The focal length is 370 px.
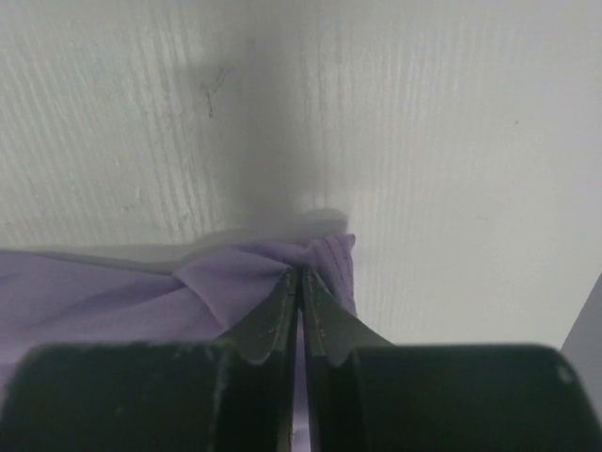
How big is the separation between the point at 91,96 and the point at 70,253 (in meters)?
0.066

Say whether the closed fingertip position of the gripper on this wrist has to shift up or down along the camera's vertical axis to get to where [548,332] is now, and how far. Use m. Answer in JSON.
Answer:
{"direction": "down", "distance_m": 0.046}

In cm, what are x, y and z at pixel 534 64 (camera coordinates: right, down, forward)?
(8.8, -6.2, 13.6)

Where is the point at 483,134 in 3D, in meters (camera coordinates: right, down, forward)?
(0.073, -0.039, 0.147)

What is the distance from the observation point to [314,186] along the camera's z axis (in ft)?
0.482

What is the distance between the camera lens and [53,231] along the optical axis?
0.464 ft

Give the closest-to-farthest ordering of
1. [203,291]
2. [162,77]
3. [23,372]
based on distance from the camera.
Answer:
[23,372]
[162,77]
[203,291]

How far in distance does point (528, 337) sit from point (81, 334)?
0.244 m

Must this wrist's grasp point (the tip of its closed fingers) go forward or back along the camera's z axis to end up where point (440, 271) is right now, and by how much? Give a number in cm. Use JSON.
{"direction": "forward", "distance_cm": 3.3}

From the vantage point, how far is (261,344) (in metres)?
0.075

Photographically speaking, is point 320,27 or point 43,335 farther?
point 43,335

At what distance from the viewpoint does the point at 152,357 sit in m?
0.032

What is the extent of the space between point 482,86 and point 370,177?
0.053m

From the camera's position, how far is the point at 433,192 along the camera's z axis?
15.7 centimetres

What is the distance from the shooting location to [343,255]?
0.146 meters

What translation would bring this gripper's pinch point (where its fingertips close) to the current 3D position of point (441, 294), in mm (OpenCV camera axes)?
(75, 16, 41)

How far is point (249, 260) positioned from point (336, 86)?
0.074 m

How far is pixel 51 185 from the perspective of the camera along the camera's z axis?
0.132 meters

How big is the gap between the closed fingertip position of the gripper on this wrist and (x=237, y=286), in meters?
0.025

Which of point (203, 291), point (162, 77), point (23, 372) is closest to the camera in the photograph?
point (23, 372)

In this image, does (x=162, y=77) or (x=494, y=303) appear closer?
(x=162, y=77)

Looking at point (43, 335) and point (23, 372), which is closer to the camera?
point (23, 372)

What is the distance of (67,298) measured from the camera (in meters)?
0.147

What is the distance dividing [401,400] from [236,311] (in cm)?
12.4

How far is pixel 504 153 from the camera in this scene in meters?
0.153

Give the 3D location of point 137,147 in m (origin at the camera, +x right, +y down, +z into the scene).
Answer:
(-0.058, -0.029, 0.129)

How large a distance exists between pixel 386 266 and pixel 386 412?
0.489 ft
